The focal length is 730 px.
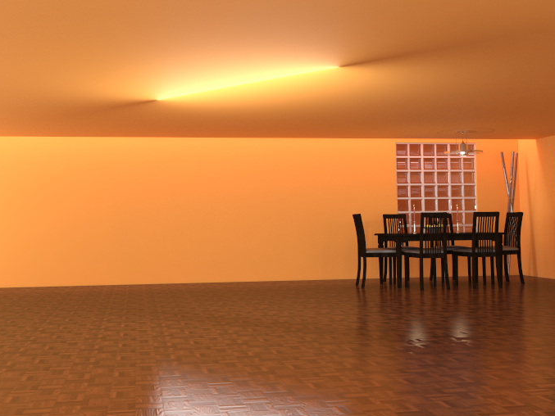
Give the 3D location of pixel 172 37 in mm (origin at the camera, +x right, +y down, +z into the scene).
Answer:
(-565, -921, 3875)

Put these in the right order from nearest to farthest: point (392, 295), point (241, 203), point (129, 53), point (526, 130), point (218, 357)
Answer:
point (218, 357)
point (129, 53)
point (392, 295)
point (526, 130)
point (241, 203)

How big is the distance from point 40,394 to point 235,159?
6.05 metres

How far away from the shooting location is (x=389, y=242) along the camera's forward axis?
28.5 ft

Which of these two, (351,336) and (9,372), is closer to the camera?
(9,372)

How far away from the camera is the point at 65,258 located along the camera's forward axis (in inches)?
334

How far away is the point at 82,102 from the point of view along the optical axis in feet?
19.3

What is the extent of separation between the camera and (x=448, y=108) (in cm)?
656

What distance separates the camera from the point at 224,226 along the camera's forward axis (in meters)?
8.85

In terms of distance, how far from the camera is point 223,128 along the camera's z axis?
7.67 metres

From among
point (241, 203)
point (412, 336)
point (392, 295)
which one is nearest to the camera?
point (412, 336)

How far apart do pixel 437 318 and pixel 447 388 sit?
2.30m

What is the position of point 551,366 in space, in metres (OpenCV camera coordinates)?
(1.31, 0.76, 3.57)

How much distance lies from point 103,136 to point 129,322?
341 cm

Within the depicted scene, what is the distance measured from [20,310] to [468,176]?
19.4 feet

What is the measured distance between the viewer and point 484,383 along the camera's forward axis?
3201mm

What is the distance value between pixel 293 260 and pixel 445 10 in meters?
5.76

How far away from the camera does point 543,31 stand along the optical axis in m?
3.94

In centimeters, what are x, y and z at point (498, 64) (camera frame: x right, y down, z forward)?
(143, -93, 474)

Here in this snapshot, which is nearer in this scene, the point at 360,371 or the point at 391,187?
the point at 360,371

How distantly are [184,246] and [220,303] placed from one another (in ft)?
7.82

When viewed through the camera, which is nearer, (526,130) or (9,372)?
(9,372)

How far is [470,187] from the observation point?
9489 millimetres
